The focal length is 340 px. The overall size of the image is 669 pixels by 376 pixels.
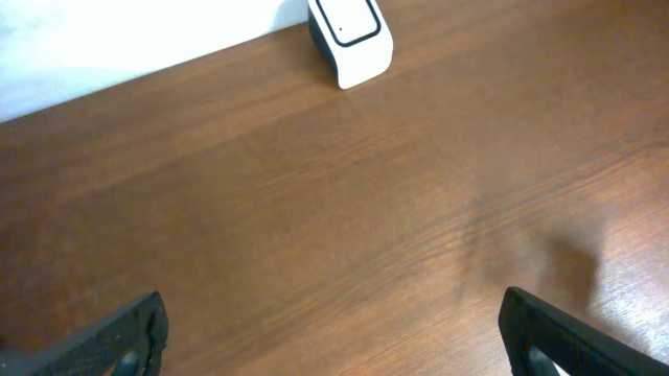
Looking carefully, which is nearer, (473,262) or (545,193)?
(473,262)

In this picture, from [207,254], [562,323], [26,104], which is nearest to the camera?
[562,323]

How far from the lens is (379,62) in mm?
497

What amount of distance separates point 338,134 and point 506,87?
11.07 inches

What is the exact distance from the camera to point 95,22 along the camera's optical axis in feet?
1.332

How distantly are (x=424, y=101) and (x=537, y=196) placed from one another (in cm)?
21.2

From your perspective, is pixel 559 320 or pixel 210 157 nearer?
pixel 559 320

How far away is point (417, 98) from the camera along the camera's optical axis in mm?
517

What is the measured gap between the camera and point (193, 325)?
0.404 meters

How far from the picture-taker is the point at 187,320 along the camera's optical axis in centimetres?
40.6

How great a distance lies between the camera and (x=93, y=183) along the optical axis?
0.452 meters

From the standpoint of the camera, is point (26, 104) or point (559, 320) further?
point (26, 104)

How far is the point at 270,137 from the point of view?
1.594ft

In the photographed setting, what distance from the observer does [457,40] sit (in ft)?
1.825

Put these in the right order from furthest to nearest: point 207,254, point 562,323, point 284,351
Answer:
point 207,254, point 284,351, point 562,323

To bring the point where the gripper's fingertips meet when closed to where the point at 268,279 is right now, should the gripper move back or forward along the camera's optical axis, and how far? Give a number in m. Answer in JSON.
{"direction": "forward", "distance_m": 0.330}

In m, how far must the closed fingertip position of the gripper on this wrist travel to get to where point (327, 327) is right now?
0.344

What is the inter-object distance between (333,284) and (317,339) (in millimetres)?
68

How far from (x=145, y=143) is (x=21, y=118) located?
181 mm

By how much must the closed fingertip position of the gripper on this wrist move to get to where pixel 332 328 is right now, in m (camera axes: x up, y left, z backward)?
(-0.136, 0.002, -0.316)

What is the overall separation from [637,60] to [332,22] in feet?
1.705

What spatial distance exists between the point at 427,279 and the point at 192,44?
1.537 feet

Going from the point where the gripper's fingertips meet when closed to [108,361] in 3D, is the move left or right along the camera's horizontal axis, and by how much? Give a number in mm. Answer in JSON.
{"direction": "left", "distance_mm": 50}

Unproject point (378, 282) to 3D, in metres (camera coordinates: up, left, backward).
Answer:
(-0.119, -0.055, -0.431)

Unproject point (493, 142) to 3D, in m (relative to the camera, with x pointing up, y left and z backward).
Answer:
(0.069, -0.234, -0.501)

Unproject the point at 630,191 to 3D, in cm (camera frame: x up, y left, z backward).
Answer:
(-0.4, -42.8, -48.7)

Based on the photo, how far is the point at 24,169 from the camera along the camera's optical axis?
0.452m
